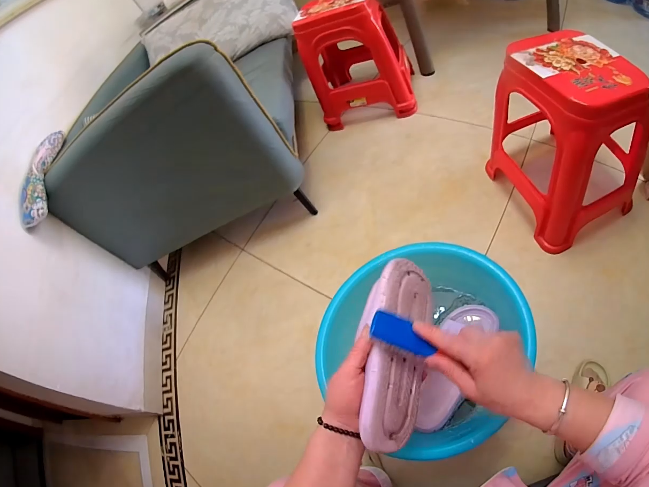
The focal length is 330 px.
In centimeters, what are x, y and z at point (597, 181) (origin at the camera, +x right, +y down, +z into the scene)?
(83.1, -21.1, 74.6)

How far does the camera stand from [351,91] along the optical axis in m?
1.179

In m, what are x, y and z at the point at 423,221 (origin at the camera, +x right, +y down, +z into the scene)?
(0.294, -0.068, 0.956)

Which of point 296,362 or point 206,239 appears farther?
point 206,239

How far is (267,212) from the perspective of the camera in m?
1.275

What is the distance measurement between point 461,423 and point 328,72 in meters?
1.479

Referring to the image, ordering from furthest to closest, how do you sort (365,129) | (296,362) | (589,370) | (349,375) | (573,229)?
(365,129), (296,362), (573,229), (589,370), (349,375)

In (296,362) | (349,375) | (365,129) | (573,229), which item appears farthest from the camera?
(365,129)

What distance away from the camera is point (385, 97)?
1.163 metres

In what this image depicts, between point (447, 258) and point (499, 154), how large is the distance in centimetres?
46.6

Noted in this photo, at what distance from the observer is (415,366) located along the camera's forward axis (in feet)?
1.200

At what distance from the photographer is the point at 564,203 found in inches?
24.40

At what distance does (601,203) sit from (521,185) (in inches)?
9.41

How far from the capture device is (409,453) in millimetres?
421

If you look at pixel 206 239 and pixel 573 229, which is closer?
pixel 573 229

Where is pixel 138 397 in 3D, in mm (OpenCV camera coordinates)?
(-676, 529, 947)

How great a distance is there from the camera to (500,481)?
37.2cm

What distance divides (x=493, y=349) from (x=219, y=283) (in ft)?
3.545

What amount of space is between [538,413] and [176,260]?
1.472m

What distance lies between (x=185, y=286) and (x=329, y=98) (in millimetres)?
950

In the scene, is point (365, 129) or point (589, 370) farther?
point (365, 129)

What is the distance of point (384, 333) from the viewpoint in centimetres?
32.4

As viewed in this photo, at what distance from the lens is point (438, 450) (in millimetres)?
396
